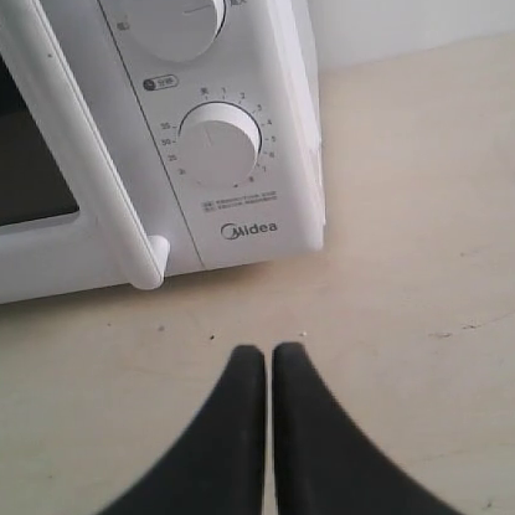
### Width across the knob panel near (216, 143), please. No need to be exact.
4 centimeters

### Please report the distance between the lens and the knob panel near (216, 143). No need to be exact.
33 centimeters

